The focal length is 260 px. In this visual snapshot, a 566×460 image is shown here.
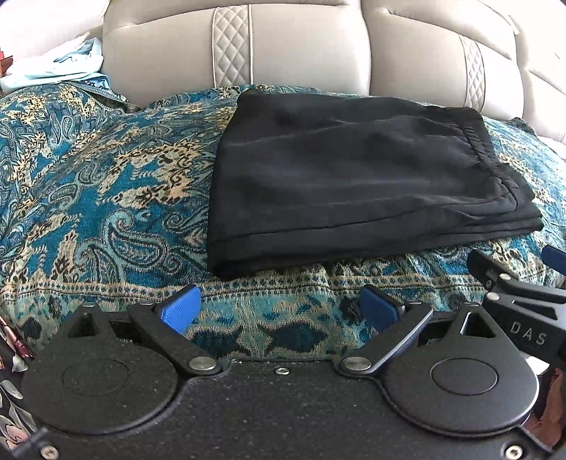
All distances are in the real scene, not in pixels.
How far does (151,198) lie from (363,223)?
0.175 m

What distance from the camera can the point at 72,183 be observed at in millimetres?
239

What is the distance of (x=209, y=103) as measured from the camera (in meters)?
0.426

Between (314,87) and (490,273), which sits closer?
(490,273)

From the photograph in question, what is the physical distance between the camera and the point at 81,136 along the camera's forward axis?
14.93 inches

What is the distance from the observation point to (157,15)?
45.2 centimetres

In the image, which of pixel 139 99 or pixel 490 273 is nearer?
pixel 490 273

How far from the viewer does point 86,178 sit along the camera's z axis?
9.49 inches

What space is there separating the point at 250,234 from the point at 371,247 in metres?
0.075

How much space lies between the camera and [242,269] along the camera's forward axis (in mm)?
155

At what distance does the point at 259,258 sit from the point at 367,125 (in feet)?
0.579

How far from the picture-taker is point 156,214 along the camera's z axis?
19.9 centimetres

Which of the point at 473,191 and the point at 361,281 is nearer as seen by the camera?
the point at 361,281

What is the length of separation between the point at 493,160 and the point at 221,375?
0.318 m

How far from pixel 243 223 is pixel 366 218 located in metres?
0.076

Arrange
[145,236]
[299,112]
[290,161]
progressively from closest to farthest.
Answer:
[145,236] < [290,161] < [299,112]

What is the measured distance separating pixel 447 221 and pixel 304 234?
0.100 metres

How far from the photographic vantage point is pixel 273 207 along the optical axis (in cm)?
17.5

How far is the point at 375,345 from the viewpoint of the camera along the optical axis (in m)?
0.068

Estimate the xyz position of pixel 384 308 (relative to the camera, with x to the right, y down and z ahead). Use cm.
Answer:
(4.4, 3.7, 10.5)

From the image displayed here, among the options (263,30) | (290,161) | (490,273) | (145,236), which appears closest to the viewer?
(490,273)

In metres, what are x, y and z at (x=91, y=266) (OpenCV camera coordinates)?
(-0.150, 0.034, 0.164)

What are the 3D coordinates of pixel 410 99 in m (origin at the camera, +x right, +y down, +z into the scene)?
(0.326, -0.317, 0.570)
